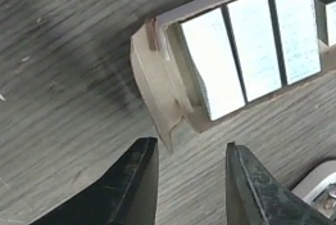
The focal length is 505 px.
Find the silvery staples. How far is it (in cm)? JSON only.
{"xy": [254, 45], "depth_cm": 14.6}
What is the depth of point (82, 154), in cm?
15.7
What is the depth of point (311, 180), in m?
0.195
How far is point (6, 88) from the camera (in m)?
0.136
